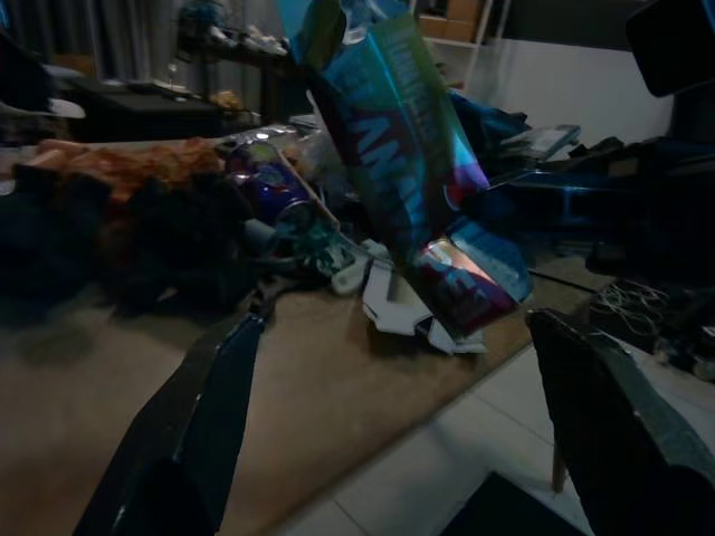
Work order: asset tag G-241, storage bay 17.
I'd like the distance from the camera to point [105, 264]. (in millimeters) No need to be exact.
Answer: 344 mm.
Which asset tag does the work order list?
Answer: The work order lists asset tag G-241.
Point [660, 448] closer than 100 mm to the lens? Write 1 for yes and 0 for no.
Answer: 1
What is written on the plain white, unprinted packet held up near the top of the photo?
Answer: The packet isn't plain white; it is a colourful printed one with large lettering, mostly blue-green.
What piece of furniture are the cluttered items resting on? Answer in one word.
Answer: Table
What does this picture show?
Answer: In a dim room, a shiny printed packet is held by a dark gripper above a brown surface cluttered with assorted items, with a pale tiled floor below.
